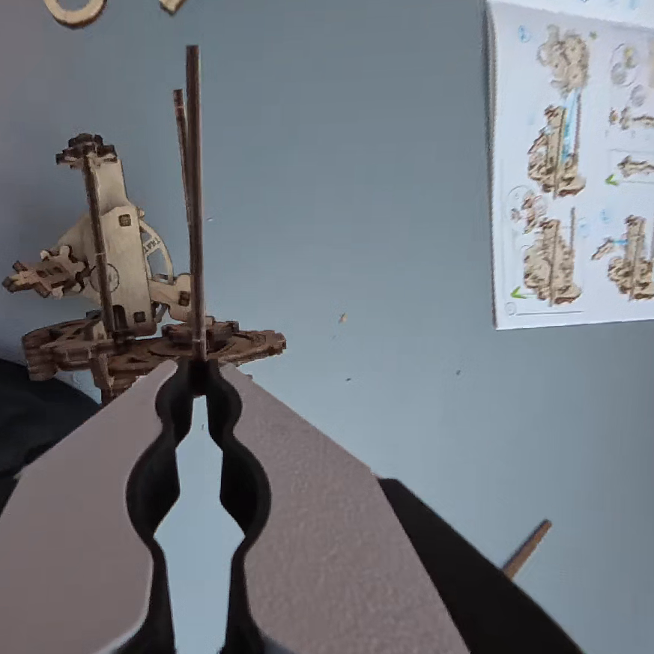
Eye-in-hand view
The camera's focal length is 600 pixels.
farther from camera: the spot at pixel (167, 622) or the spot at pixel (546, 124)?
The spot at pixel (546, 124).
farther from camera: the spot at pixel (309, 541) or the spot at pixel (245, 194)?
The spot at pixel (245, 194).
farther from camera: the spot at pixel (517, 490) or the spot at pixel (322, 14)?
The spot at pixel (517, 490).
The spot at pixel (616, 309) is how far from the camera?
Approx. 36.5 centimetres.
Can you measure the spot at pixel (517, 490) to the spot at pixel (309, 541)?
Approx. 26.6 centimetres.
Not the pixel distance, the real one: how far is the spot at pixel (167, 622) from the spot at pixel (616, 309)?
Approx. 33.8 centimetres.
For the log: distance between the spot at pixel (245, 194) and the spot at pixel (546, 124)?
Approx. 16.7 centimetres.
